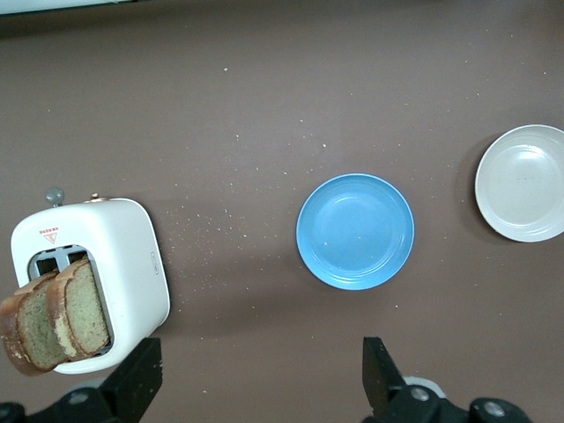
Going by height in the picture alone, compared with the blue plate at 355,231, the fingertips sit lower.
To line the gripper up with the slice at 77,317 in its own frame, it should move 23 cm left and 7 cm down.
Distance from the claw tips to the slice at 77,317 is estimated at 32 cm.
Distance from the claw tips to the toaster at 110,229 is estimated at 36 cm.
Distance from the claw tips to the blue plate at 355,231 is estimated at 44 cm.
